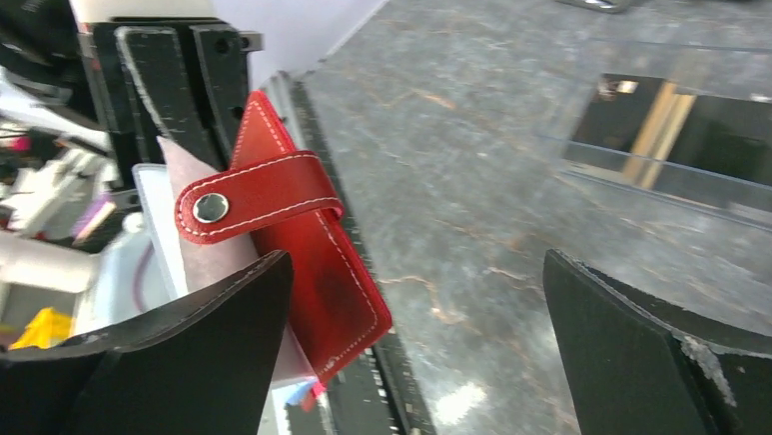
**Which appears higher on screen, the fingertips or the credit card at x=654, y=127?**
the credit card at x=654, y=127

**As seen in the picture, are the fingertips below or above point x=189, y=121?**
below

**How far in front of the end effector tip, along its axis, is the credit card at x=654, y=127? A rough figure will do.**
around 18 cm

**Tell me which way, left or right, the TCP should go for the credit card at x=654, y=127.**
right

